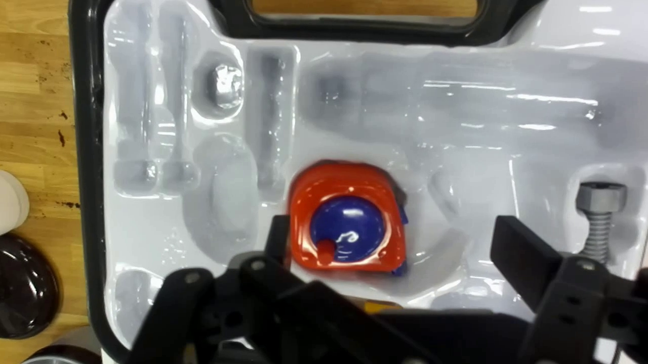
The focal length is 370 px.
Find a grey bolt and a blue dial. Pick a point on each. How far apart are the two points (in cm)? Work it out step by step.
Grey bolt: pixel (600, 217), depth ≈ 16.7 cm
Blue dial: pixel (347, 217), depth ≈ 17.2 cm
Gap across the image ≈ 11.4 cm
Depth gap = 17.2 − 16.7 = 0.5 cm
Total distance = √(gap across the image² + depth gap²) = √(11.4² + 0.5²) = 11.4 cm
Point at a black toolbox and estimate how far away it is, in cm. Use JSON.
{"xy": [83, 177], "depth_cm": 20.3}
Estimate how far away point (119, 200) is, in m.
0.199
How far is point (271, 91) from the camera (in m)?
0.180
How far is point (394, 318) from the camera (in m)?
0.092
